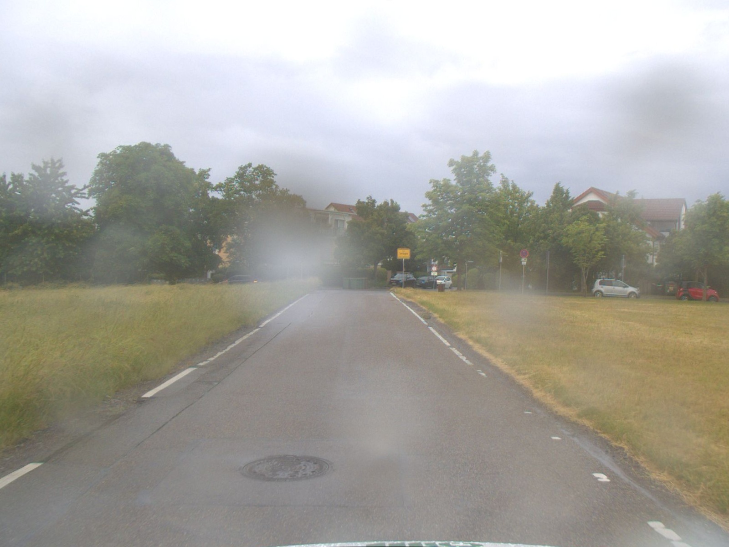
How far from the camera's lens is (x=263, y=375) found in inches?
439

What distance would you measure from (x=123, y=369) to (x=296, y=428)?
4.30 metres

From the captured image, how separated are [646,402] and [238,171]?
5403cm

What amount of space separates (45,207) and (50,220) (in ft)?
4.58

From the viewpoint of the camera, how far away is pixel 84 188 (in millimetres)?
53057

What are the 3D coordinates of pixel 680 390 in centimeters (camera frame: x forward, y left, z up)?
(897, -389, -137)

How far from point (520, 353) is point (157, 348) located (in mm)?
6477

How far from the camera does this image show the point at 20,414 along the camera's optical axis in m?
7.24

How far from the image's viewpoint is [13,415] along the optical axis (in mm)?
7179

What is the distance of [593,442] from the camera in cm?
696

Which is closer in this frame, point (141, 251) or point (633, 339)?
point (633, 339)

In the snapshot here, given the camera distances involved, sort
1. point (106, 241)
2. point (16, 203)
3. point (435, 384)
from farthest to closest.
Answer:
1. point (106, 241)
2. point (16, 203)
3. point (435, 384)

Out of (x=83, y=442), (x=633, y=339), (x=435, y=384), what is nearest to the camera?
(x=83, y=442)

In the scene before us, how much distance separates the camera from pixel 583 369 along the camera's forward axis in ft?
36.6

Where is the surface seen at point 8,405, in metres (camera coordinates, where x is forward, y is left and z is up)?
(7.26, 3.45, -1.22)

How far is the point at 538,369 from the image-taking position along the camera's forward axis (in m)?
11.4

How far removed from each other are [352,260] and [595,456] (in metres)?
68.0

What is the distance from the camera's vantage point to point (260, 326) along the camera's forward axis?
20392 millimetres

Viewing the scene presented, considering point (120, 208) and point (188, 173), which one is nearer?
point (120, 208)

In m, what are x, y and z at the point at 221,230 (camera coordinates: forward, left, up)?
(66.31, 12.81, 3.68)

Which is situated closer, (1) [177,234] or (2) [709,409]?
(2) [709,409]

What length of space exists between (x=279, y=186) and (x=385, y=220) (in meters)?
19.8

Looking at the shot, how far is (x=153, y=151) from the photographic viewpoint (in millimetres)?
54098
